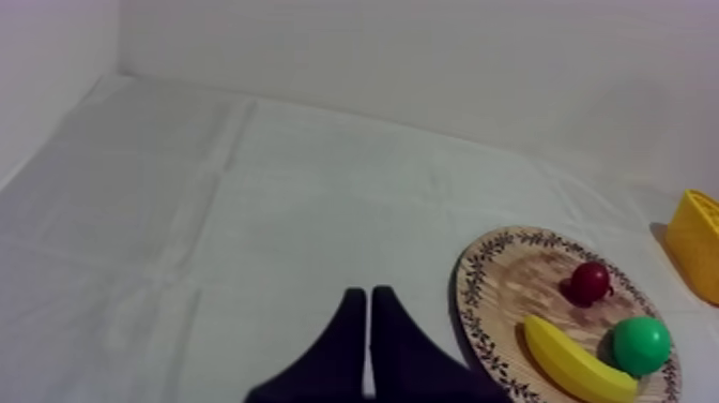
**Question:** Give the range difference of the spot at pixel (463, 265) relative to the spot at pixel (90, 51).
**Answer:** -6.9 cm, approximately.

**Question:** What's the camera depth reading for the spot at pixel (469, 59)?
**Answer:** It's roughly 64.4 cm from the lens.

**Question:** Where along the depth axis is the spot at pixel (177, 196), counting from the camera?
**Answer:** 41.4 cm from the camera.

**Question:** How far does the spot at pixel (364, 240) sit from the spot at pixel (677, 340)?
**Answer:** About 47.9 cm.

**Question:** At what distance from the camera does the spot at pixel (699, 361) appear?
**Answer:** 41.3 cm from the camera.

